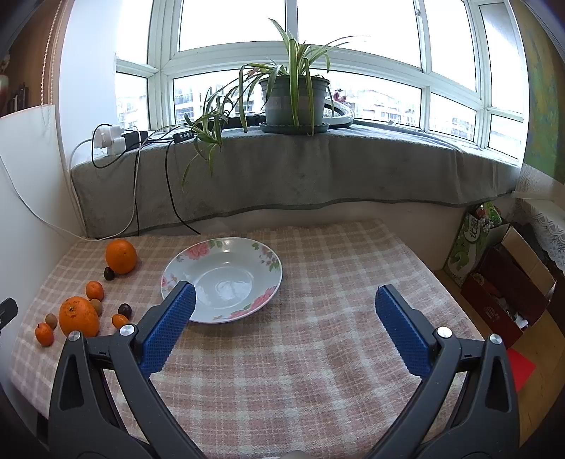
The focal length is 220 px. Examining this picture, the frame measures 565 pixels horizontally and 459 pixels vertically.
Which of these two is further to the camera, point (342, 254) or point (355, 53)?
point (355, 53)

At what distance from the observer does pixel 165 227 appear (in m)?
0.453

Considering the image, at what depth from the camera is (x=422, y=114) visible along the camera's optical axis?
1107mm

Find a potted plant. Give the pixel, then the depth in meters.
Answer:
[293,102], 0.338 meters

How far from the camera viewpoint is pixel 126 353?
4.9cm

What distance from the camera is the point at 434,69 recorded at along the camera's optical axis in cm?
92.2

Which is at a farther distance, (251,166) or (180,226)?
(180,226)

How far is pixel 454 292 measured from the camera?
54.5 cm

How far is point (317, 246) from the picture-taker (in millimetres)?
405

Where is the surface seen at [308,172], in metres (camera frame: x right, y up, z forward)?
(0.048, 0.099, 0.413)

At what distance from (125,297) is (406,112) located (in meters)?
1.605

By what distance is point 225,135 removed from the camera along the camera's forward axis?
0.395 m

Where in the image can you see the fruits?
(78, 316)

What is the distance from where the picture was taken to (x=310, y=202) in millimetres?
419

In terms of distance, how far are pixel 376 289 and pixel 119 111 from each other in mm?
1069

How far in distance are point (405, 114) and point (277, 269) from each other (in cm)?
138.9

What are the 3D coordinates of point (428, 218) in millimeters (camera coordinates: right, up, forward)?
(419, 13, 530)

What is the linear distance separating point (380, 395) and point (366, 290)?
0.539ft

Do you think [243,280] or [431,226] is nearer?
[243,280]

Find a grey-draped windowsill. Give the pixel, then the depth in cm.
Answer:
(283, 177), 42.1 cm
